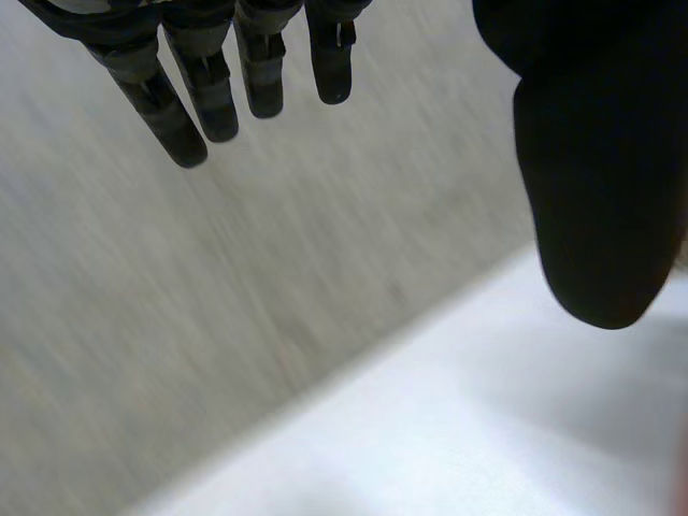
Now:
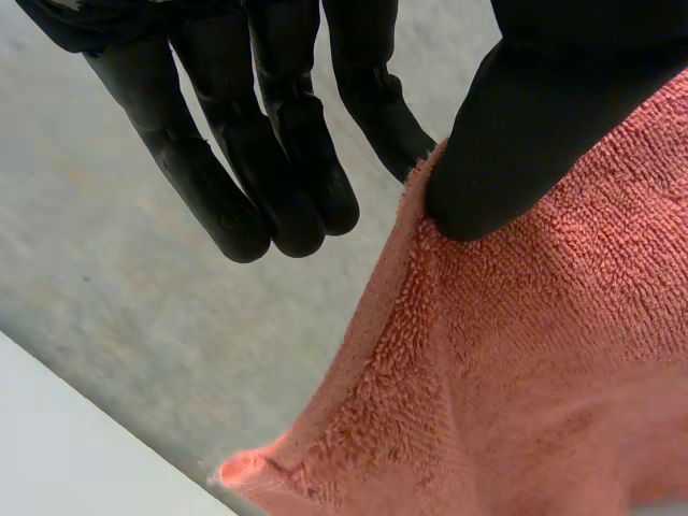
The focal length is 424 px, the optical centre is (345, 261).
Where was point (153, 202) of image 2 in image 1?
out of view
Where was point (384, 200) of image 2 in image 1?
[201, 264]
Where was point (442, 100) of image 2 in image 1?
[309, 177]
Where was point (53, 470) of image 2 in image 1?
out of view
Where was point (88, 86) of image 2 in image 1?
out of view
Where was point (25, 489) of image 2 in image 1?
out of view
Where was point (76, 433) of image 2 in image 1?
out of view
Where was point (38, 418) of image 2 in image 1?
out of view
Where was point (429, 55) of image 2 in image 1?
[308, 126]
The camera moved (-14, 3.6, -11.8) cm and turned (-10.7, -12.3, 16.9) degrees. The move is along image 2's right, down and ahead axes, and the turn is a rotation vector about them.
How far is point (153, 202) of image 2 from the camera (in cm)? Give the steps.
Match in image 1: out of view, so can't triangulate
Depth ~ 60.4 cm
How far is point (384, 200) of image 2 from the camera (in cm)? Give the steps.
Match in image 1: (201, 264)
Lens distortion: small
Without the rotation = (201, 264) rotated by (10.7, 12.3, -16.9) degrees = (291, 214)
Disparity in x = 291 - 384 = -93 px
Pixels from centre = 291 - 345 = -54 px
Depth = (focal length * move right - pixels from centre * move ahead) / disparity = (424 * (-14) - (-54) * (-11.8)) / (-93) = (-5936 - 637.2) / (-93) = -6573.2 / (-93) = 70.7 cm
